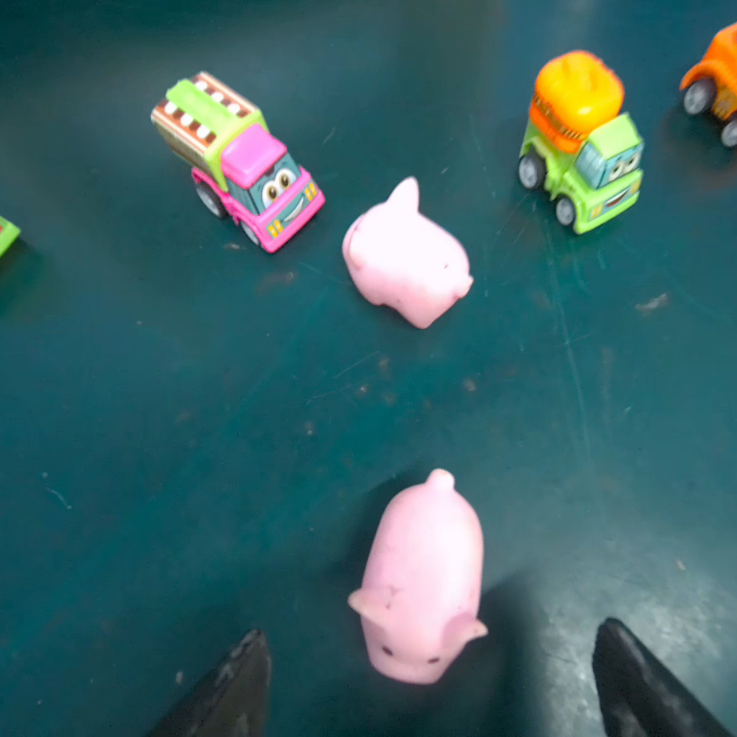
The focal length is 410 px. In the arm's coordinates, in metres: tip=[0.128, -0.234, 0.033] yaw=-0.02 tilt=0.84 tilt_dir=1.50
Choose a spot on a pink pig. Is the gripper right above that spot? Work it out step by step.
Pink pig: pixel (414, 602)
Spot straight below the gripper: (422, 648)
Offset right in the picture ≈ -0.002 m
Offset up in the picture ≈ 0.009 m
Picture right, in the arm's axes = (cos(yaw), sin(yaw)) = (cos(-0.02), sin(-0.02)) = (1.000, -0.020)
Picture up, in the arm's axes = (-sin(yaw), cos(yaw)) = (0.020, 1.000)
Move = offset right × picture right + offset up × picture up = -0.002 × (1.000, -0.020) + 0.009 × (0.020, 1.000) = (-0.002, 0.009) m
Goal = tip + move = (0.128, -0.234) + (-0.002, 0.009) = (0.126, -0.225) m
Distance to move = √((-0.002)² + 0.009²) = 0.009 m
Lined up (within 0.02 m)? 0.009 < 0.02, so yes
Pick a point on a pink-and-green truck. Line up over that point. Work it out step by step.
Pink-and-green truck: pixel (254, 188)
Spot straight below the gripper: (422, 648)
Offset right in the picture ≈ -0.056 m
Offset up in the picture ≈ 0.125 m
Picture right, in the arm's axes = (cos(yaw), sin(yaw)) = (cos(-0.02), sin(-0.02)) = (1.000, -0.020)
Picture up, in the arm's axes = (-sin(yaw), cos(yaw)) = (0.020, 1.000)
Move = offset right × picture right + offset up × picture up = -0.056 × (1.000, -0.020) + 0.125 × (0.020, 1.000) = (-0.053, 0.126) m
Goal = tip + move = (0.128, -0.234) + (-0.053, 0.126) = (0.075, -0.108) m
Distance to move = √((-0.053)² + 0.126²) = 0.137 m
Lined up before the move (within 0.02 m)? 0.137 ≥ 0.02, so no
